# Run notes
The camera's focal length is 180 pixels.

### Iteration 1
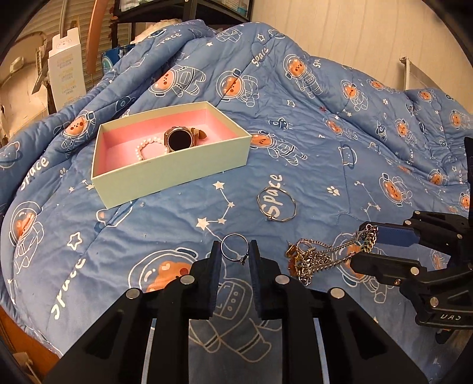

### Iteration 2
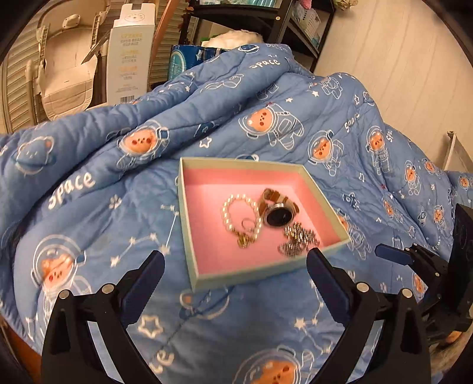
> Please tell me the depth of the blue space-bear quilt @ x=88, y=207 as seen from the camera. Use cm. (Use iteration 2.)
15.8 centimeters.

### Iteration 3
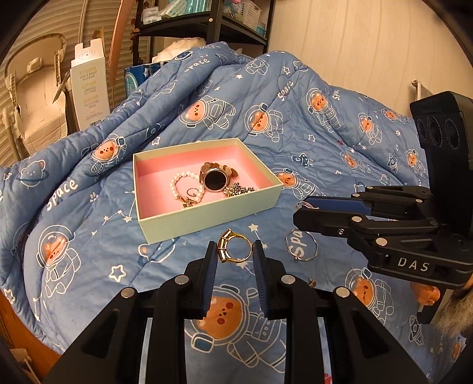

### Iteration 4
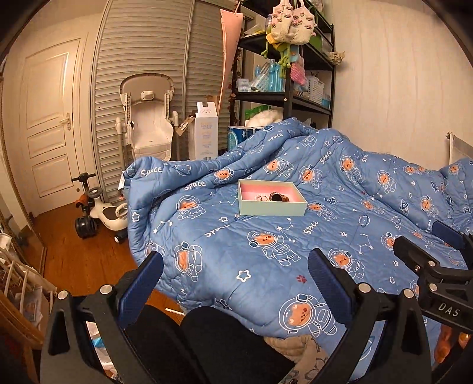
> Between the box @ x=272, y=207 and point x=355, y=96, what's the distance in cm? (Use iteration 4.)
145.7 centimeters.
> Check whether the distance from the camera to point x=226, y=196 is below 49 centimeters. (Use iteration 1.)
Yes.
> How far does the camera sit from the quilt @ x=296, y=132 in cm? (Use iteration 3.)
42.6 centimeters.
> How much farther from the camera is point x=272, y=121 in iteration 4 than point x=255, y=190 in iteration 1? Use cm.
79.9 centimeters.
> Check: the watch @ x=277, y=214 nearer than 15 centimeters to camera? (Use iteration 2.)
No.
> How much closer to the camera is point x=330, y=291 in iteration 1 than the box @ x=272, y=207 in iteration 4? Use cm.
44.2 centimeters.
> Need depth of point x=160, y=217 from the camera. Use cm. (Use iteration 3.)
18.6 centimeters.
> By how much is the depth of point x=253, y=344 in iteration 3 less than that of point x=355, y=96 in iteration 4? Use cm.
100.7 centimeters.
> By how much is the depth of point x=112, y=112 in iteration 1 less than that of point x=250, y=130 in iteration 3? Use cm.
13.3 centimeters.
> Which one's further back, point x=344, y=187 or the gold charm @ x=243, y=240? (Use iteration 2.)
Point x=344, y=187.
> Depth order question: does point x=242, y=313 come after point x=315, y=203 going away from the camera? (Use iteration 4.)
No.
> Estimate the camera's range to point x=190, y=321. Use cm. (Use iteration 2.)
13.4 centimeters.
